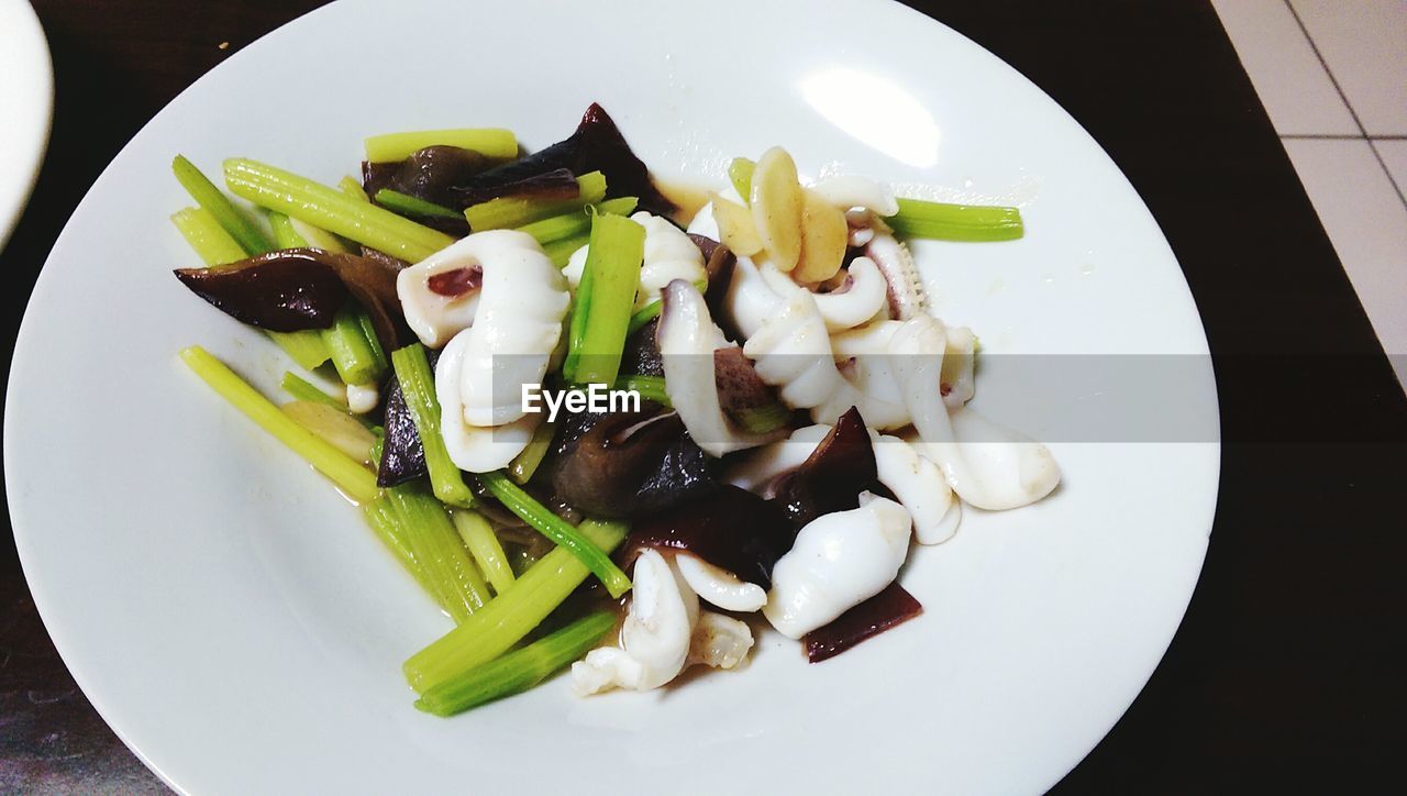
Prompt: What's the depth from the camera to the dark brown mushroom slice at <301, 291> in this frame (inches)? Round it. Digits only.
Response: 9

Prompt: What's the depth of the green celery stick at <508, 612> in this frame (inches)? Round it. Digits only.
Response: 8

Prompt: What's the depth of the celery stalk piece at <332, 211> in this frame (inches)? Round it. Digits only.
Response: 10

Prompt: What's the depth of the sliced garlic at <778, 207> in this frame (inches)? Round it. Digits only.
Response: 9

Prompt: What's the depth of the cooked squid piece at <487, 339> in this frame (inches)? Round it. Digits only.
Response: 8

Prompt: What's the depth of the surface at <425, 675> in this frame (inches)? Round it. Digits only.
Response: 8

